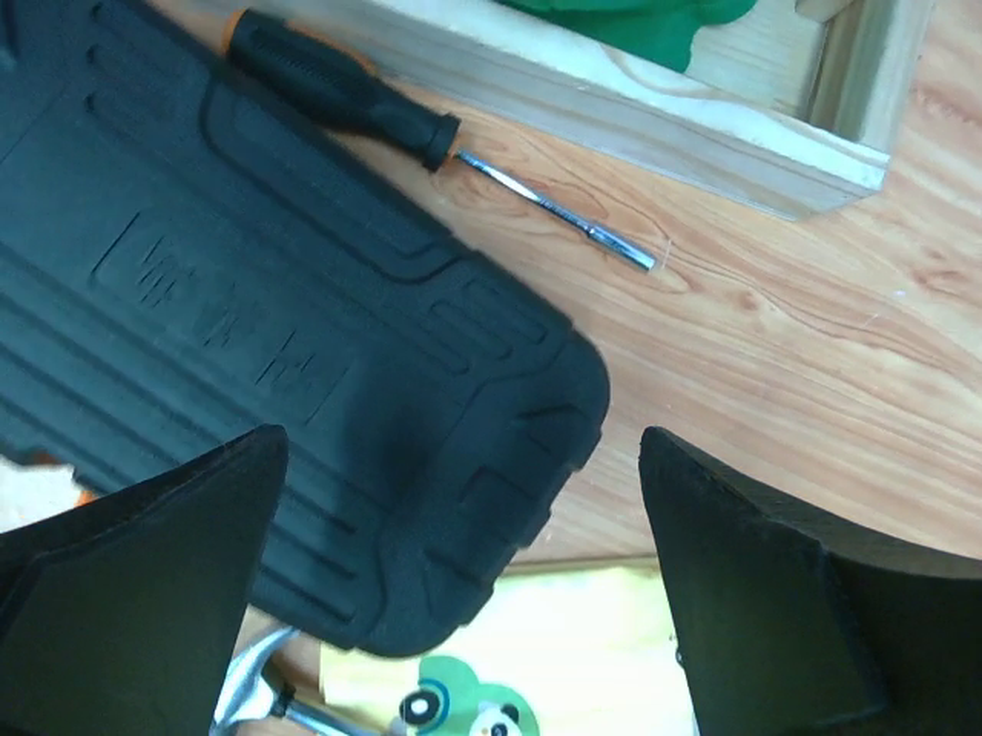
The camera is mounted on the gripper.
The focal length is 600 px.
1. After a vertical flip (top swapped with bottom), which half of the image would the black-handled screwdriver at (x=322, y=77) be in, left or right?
left
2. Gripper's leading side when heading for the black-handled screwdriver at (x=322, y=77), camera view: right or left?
left
